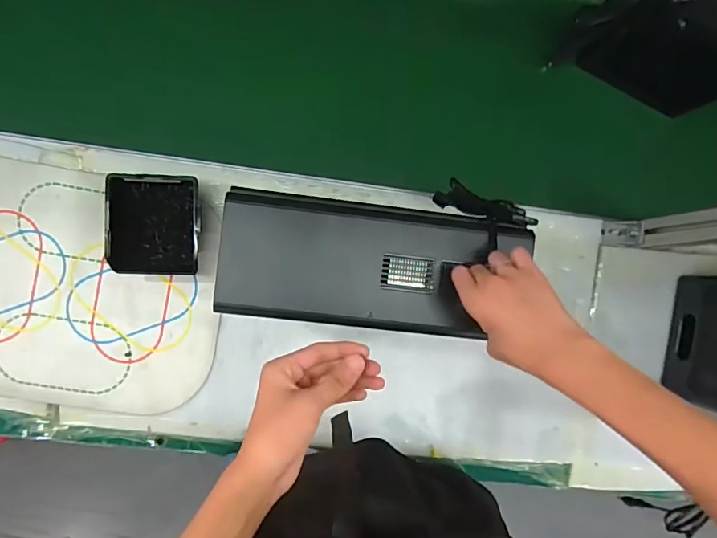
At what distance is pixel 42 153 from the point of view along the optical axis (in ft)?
2.113

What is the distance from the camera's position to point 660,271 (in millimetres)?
749

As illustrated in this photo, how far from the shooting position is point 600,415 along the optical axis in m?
0.389

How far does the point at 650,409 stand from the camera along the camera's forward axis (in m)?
0.374

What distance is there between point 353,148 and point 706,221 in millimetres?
810

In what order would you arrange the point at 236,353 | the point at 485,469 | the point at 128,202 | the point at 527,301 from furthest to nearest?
the point at 485,469 > the point at 236,353 > the point at 128,202 > the point at 527,301

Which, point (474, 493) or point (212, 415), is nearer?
point (474, 493)

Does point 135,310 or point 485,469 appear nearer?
point 135,310

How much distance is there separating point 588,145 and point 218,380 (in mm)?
704

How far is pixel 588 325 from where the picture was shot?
0.767 meters

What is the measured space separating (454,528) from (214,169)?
0.553 metres

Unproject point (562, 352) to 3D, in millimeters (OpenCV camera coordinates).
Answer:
(177, 73, 415)

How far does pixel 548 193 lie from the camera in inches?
32.36

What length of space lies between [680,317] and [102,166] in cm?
90.8

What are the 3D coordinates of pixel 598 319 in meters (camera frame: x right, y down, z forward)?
(0.382, 0.080, 0.761)

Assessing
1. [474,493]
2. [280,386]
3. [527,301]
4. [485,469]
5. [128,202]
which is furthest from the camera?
[485,469]

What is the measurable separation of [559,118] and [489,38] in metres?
0.182

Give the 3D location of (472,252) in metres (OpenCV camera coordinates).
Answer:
(0.127, -0.019, 0.528)

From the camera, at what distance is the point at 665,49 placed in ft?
2.159

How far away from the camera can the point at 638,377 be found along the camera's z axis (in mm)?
386

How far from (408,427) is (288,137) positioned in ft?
2.883

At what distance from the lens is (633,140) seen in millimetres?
783

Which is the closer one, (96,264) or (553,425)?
(96,264)
